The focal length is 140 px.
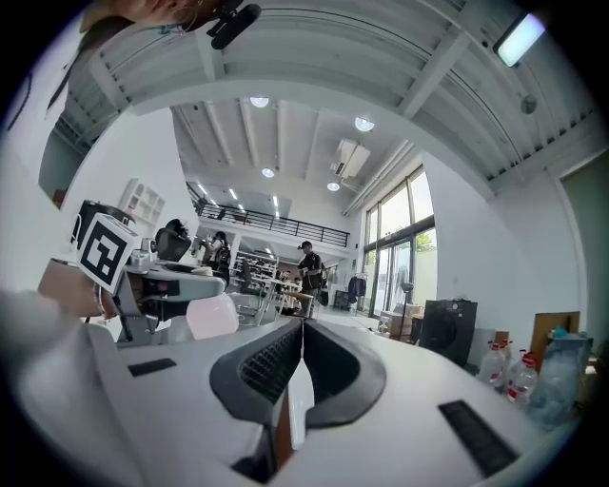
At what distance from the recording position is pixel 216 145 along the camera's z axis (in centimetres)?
547.7

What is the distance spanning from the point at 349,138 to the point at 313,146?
4.769ft

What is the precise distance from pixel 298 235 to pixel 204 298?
6.854 meters

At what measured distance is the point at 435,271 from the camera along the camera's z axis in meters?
2.517

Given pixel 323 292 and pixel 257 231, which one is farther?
pixel 257 231

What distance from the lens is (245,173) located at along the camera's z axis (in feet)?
22.596

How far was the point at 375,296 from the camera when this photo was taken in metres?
4.621

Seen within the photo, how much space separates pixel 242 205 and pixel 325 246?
5.140 m

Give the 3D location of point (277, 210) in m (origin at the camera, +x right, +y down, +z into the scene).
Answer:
(-1.484, -1.945, 7.581)

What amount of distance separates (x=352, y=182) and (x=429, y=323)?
6114 millimetres

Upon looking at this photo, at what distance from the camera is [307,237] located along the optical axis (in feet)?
23.070

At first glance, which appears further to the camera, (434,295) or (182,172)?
(182,172)

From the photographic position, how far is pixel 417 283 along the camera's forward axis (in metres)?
2.972

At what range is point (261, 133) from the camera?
16.422 ft

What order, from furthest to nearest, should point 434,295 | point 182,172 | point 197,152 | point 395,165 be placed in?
point 197,152 > point 395,165 > point 182,172 > point 434,295

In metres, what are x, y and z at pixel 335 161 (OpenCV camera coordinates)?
(1.161, -3.234, 4.912)

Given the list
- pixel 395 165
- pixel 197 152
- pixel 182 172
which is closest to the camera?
pixel 182 172

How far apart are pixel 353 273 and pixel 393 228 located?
2.611m

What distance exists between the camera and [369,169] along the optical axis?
17.510 feet

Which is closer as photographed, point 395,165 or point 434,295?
point 434,295

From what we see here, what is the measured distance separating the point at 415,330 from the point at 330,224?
19.460ft

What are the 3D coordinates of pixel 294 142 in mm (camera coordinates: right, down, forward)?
(-422, -4309, 5157)

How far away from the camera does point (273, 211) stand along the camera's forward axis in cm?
767.2
